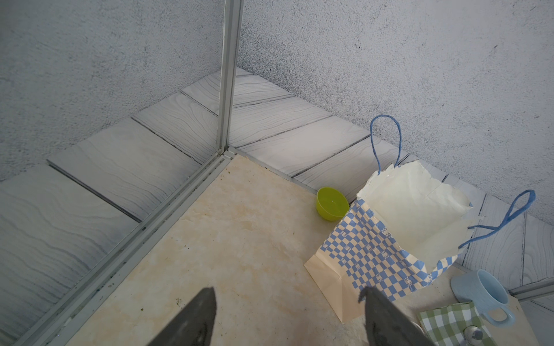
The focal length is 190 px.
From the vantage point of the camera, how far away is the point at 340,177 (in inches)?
25.14

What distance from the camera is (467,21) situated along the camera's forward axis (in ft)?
1.151

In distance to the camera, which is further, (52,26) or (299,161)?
(299,161)

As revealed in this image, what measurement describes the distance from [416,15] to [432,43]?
6.1 cm

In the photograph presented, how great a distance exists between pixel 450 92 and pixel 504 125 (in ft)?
0.494

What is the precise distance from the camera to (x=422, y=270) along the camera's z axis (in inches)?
10.26

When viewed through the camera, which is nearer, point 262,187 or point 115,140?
point 115,140

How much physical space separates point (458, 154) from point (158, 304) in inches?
29.79

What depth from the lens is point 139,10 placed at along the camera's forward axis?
273mm

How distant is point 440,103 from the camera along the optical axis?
441mm

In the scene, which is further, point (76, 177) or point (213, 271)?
point (213, 271)

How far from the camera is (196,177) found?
22.14 inches

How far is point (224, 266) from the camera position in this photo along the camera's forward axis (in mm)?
431

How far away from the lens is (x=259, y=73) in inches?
19.79

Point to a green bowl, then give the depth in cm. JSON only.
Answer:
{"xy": [331, 203], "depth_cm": 63.8}

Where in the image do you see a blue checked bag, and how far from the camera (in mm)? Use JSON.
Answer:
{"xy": [389, 239], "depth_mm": 282}

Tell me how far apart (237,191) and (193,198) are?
0.119 metres

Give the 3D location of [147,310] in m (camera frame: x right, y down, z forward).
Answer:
(-0.245, 0.214, 0.346)

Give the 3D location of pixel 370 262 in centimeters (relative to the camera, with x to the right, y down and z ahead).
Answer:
(15.4, 13.1, 34.2)
